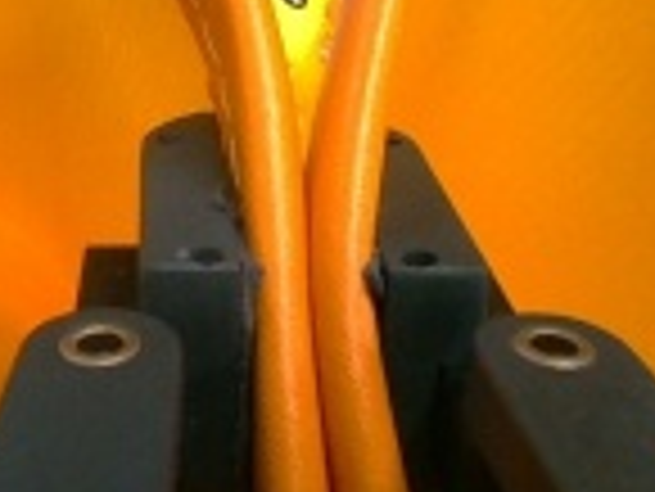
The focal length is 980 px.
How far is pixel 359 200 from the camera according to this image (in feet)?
0.311

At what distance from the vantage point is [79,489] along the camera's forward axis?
63mm

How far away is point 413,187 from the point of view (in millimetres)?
103

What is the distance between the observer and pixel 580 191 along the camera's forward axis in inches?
7.81

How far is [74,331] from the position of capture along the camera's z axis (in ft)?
0.259

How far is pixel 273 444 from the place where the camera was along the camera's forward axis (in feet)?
0.284

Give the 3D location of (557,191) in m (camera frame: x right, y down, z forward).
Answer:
(0.044, -0.011, 0.198)

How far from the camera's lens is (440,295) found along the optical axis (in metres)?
0.089

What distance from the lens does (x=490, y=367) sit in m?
0.079

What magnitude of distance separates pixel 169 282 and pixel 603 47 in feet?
0.445

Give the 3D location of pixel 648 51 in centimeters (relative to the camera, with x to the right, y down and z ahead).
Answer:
(6.1, -3.8, 19.7)

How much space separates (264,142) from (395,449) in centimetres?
3.2

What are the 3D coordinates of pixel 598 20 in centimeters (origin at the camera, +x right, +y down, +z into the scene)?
(5.1, -4.4, 19.5)

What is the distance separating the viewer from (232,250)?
3.53 inches
